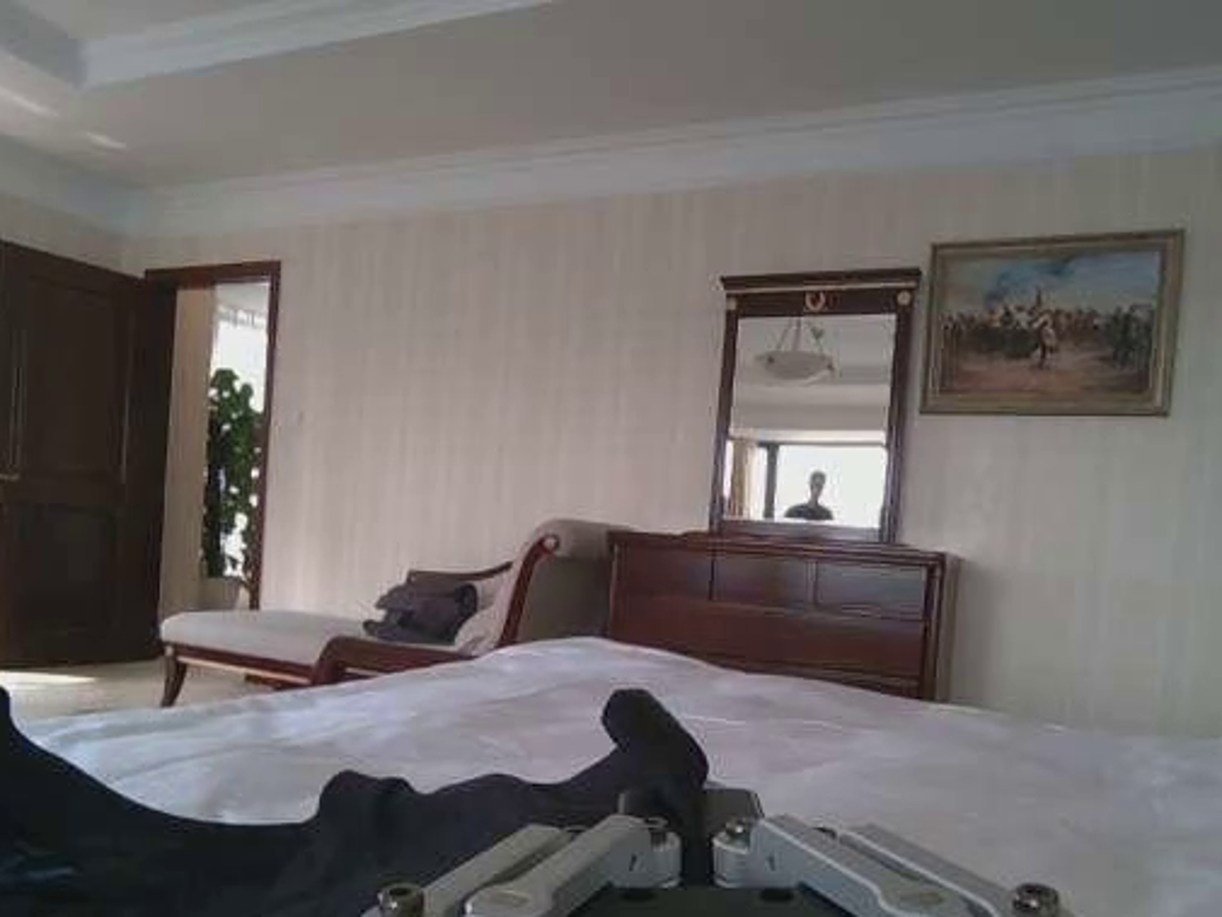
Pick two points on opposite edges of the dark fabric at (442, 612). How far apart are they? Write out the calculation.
Actual size ≈ 36.0 cm
Edges: (383, 612), (475, 612)
Size in pixels = 475 − 383 = 92 px
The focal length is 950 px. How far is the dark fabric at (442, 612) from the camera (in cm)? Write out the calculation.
Distance = focal length × actual size ÷ size in pixels = 950 × 36.0 ÷ 92 = 371.7 cm
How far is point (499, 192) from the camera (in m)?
4.130
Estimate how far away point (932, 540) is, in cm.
341.7
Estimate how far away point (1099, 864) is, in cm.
69.1
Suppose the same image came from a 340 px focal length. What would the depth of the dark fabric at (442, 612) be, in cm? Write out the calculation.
Distance = focal length × actual size ÷ size in pixels = 340 × 36.0 ÷ 92 = 133.0 cm
